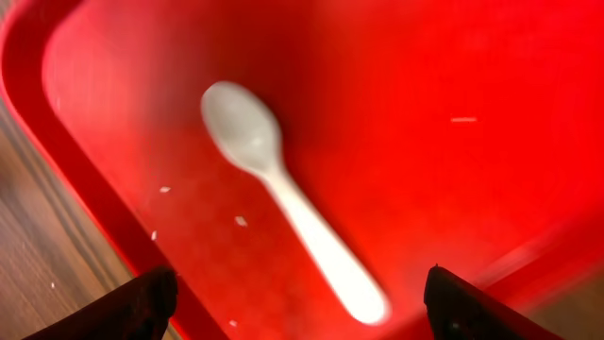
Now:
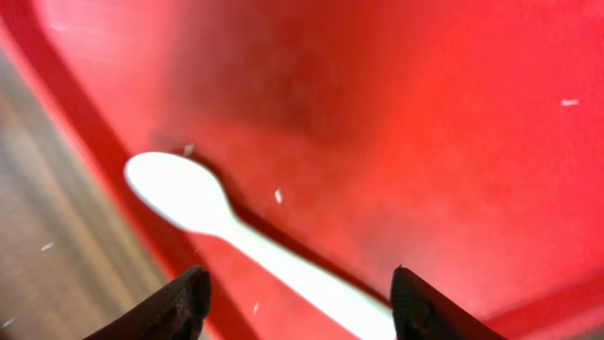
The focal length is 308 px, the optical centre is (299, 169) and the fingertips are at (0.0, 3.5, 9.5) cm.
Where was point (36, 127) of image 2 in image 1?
[42, 181]
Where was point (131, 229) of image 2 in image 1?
[120, 261]
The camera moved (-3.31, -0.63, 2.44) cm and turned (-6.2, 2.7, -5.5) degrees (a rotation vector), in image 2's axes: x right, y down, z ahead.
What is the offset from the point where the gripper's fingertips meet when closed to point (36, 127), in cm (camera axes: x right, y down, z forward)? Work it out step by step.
Match in image 1: (42, 181)
Lens distortion: small
Corrected for the turn = (42, 181) rotated by (6.2, -2.7, 5.5) degrees = (16, 121)
Parallax in x = 16 − 36 = -20 px
Pixels from centre = 16 − 299 = -283 px
Depth = (focal length × move right − pixels from centre × move ahead) / parallax = (308 × (-3.31) − (-283) × 2.44) / (-20) = (-1019.48 − (-690.52)) / (-20) = -328.96 / (-20) = 16.4 cm
Right of the camera ≈ -14.2 cm
Down from the camera ≈ -2.3 cm
Offset = (right, down, depth) − fingertips = (-14.2, -2.3, 16.4) − (0.0, 3.5, 9.5) = (-14.2, -5.8, 6.9) cm
Is that point where the fingertips would close? no
